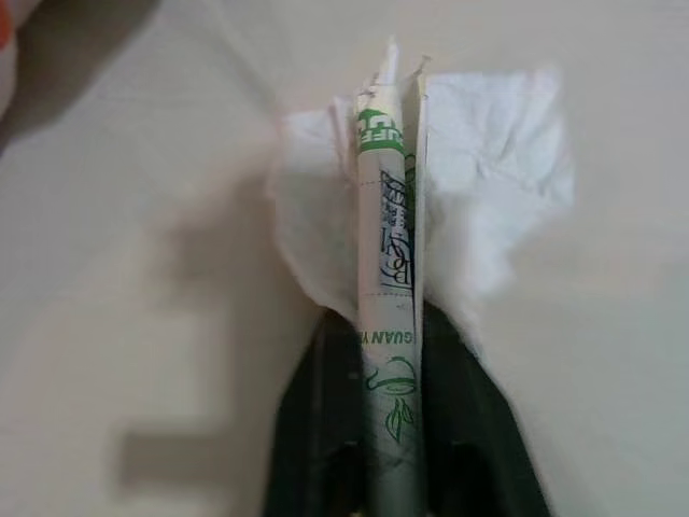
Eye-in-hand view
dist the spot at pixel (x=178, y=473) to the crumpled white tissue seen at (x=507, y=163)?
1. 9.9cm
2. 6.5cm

1

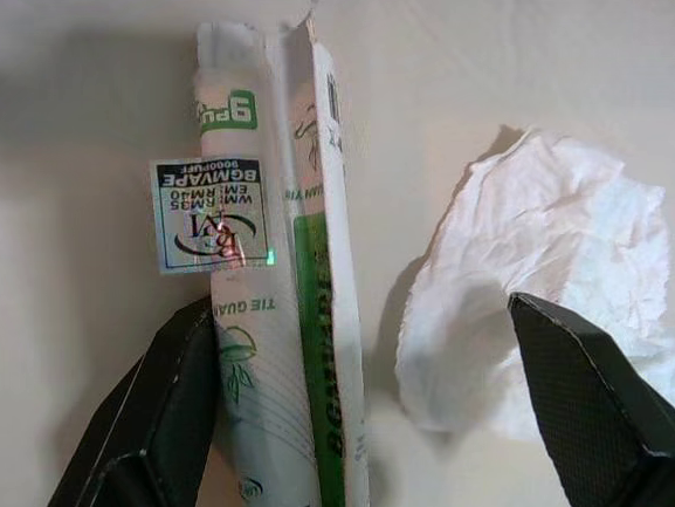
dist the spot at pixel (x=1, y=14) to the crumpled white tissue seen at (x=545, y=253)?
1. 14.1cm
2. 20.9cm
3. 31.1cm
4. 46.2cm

1

